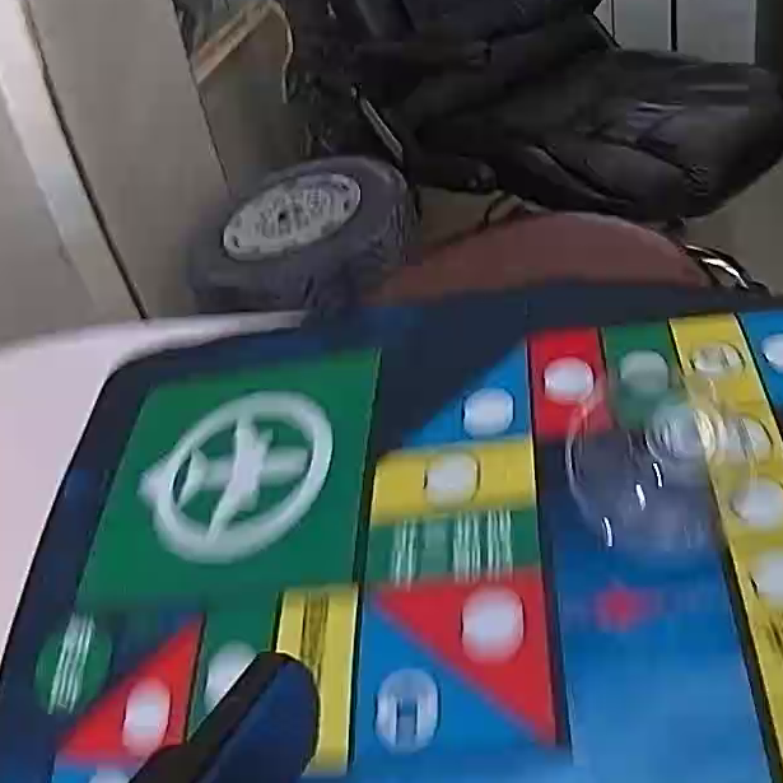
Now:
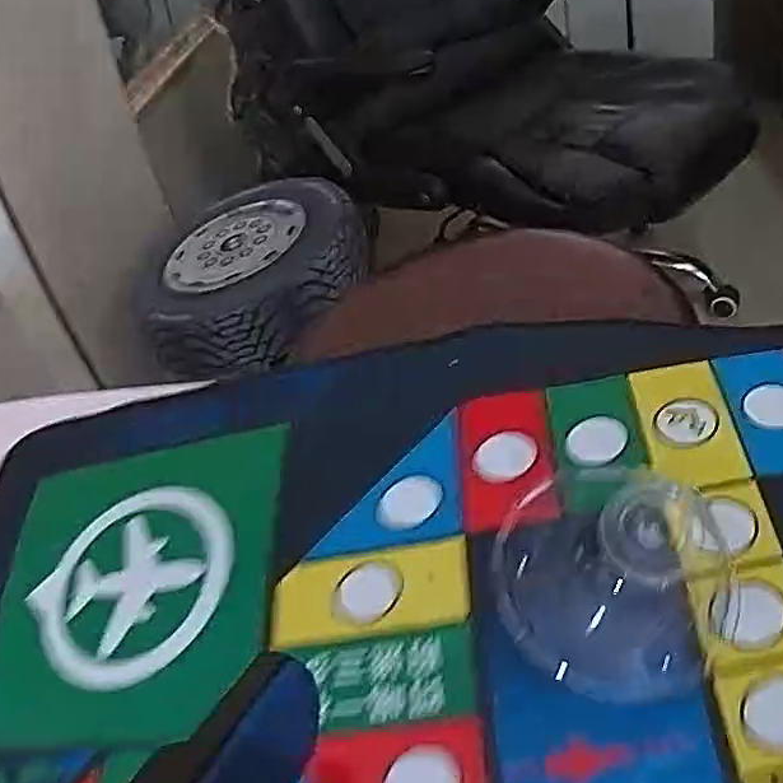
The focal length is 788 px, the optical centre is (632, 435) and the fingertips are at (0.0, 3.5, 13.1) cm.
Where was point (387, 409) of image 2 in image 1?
[468, 339]
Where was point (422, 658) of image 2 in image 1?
[496, 527]
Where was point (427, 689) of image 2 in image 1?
[499, 550]
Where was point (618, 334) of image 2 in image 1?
[663, 292]
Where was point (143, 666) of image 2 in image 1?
[250, 537]
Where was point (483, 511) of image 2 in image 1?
[549, 418]
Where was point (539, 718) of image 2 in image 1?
[590, 574]
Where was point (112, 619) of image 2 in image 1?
[221, 499]
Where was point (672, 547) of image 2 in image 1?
[702, 451]
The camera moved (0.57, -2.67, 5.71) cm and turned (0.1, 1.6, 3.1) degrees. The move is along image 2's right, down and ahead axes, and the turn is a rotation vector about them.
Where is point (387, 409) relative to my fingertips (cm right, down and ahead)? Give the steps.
In image 1: (468, 339)
Lens distortion: small
Without the rotation = (468, 339) rotated by (-0.1, -1.6, -3.1) degrees = (440, 349)
Disparity in y = 349 - 409 = -60 px
Pixels from centre = 349 - 435 = -86 px
Depth = (focal length * move down - pixels from centre * move ahead) / disparity = (788 * (-2.67) - (-86) * 5.71) / (-60) = (-2103.96 - (-491.06)) / (-60) = -1612.9 / (-60) = 26.9 cm
Right of the camera ~ -8.6 cm
Down from the camera ~ -0.9 cm
From the fingertips = (right, down, depth) - fingertips = (-8.6, -0.9, 26.9) - (0.0, 3.5, 13.1) = (-8.6, -4.4, 13.8) cm
Between the fingers? no
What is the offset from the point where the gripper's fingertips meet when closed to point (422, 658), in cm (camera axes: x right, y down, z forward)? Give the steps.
In image 1: (496, 527)
Lens distortion: too large to triangulate
Depth by eye ~ 20.2 cm
Right of the camera ~ -5.7 cm
Down from the camera ~ 6.0 cm
From the fingertips = (right, down, depth) - fingertips = (-5.7, 6.0, 20.2) - (0.0, 3.5, 13.1) = (-5.7, 2.5, 7.1) cm
Between the fingers? no
